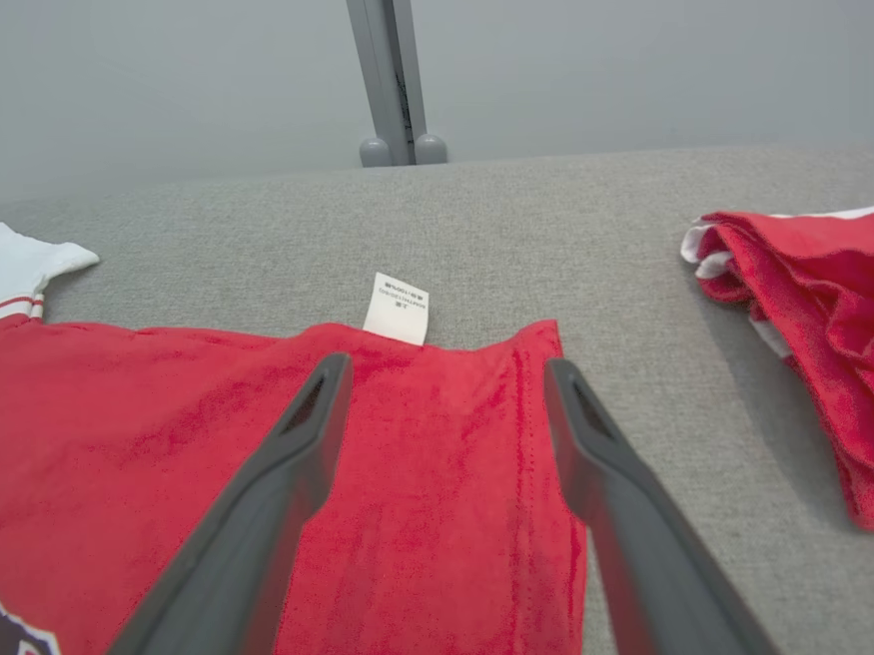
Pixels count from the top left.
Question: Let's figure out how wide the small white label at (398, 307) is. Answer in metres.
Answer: 0.025m

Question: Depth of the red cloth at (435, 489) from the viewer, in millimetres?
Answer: 164mm

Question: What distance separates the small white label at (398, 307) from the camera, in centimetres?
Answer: 20.2cm

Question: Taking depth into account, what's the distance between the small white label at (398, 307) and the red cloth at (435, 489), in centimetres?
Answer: 7.7cm

